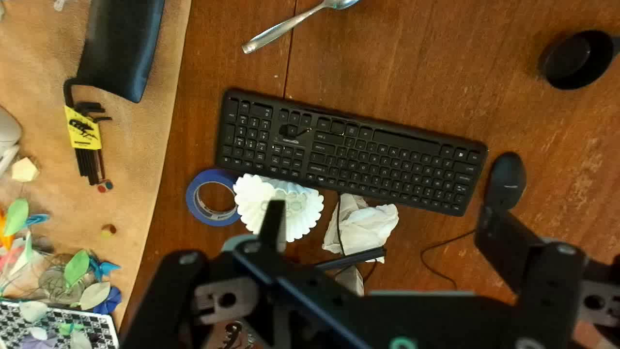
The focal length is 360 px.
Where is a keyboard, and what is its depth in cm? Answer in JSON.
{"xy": [289, 141], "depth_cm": 59.6}
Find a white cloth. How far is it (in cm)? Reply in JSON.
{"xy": [369, 223], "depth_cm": 66.0}
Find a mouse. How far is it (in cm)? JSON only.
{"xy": [506, 184], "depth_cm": 59.8}
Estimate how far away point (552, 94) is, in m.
0.563
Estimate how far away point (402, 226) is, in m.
0.678
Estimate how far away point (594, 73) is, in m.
0.524
